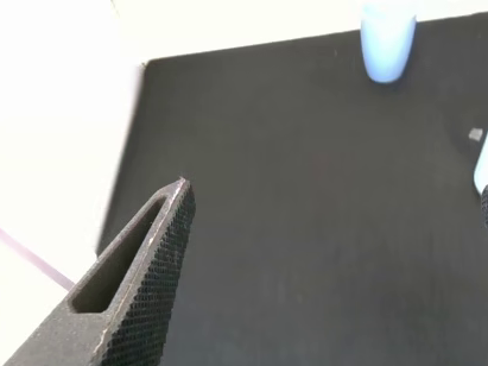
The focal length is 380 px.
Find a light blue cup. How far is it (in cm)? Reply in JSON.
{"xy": [386, 39], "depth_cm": 51.1}
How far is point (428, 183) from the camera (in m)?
0.451
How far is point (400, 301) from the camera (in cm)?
36.7
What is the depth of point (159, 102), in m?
0.614
